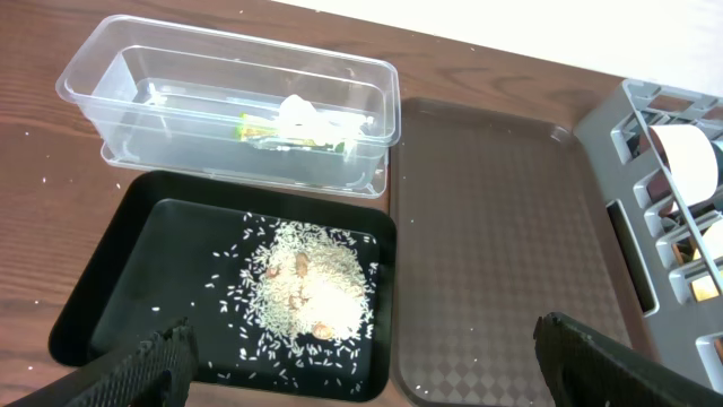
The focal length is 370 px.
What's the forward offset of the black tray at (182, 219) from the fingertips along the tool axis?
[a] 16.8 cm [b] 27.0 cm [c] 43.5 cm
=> b
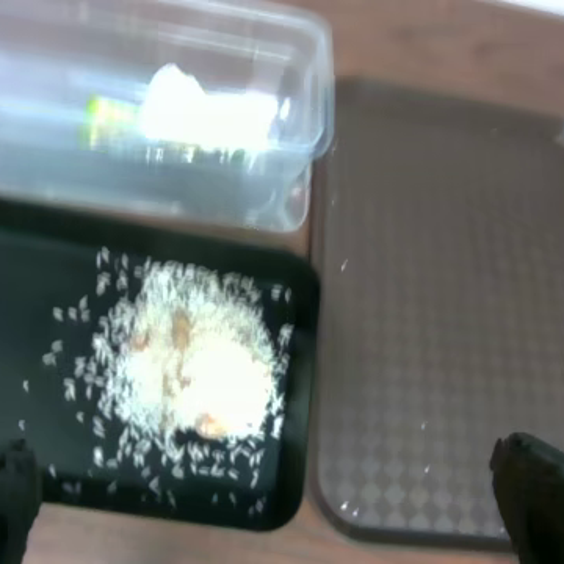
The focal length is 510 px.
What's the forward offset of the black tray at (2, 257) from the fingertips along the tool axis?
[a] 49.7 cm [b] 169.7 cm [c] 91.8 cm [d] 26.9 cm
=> d
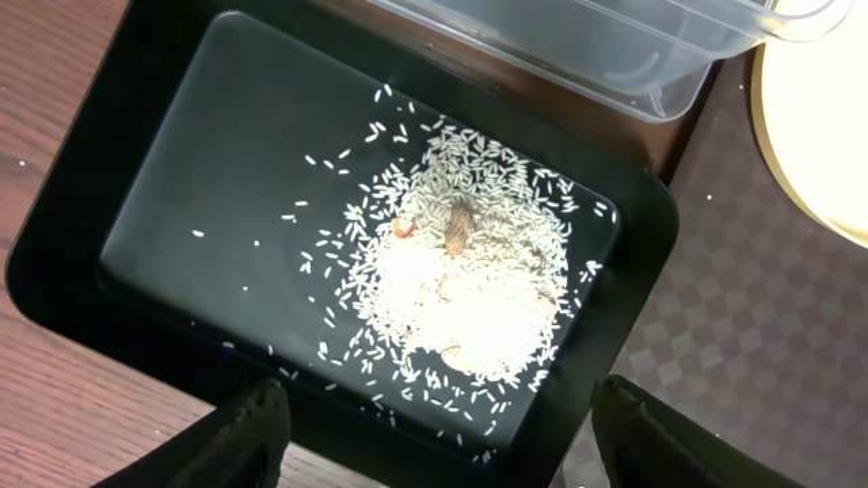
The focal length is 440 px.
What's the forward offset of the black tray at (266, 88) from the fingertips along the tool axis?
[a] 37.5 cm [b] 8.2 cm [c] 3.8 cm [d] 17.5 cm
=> d
